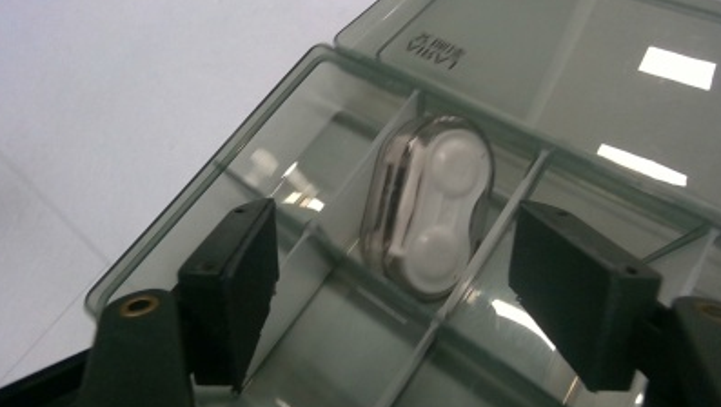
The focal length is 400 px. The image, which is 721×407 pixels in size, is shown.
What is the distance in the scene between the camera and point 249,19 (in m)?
0.23

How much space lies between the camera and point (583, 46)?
186 millimetres

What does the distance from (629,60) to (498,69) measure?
58mm

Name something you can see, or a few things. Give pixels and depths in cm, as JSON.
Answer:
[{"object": "open compartment box", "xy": [556, 73], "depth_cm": 18.2}, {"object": "small oval plastic case", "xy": [427, 208], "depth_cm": 13.3}]

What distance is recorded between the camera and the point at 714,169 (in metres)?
0.15

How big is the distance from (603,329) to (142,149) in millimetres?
214

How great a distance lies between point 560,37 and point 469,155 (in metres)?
0.10

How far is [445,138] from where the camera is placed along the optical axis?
13.2cm

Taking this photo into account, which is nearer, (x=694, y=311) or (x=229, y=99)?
(x=694, y=311)

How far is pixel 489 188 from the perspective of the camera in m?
0.14

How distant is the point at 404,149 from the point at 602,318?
0.07 metres

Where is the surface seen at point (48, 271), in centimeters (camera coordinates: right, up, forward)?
(-14.9, -3.2, 18.5)

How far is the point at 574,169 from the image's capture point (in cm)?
12.7

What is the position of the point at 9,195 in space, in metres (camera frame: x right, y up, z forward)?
(-0.187, 0.004, 0.208)

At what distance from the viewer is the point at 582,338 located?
0.08 meters

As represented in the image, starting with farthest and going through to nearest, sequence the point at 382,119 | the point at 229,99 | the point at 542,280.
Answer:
the point at 229,99
the point at 382,119
the point at 542,280

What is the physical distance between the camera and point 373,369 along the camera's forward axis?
0.474ft

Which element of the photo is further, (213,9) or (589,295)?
(213,9)
